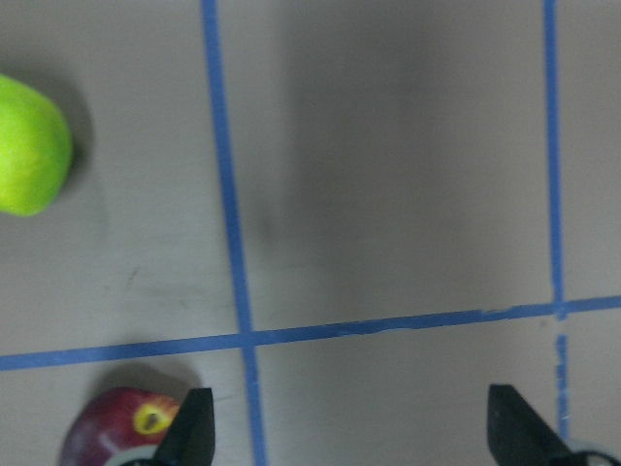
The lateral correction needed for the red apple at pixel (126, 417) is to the left.
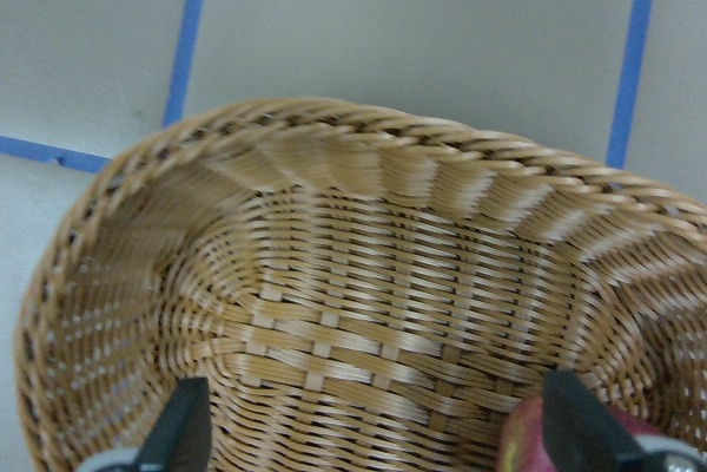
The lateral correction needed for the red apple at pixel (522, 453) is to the right.
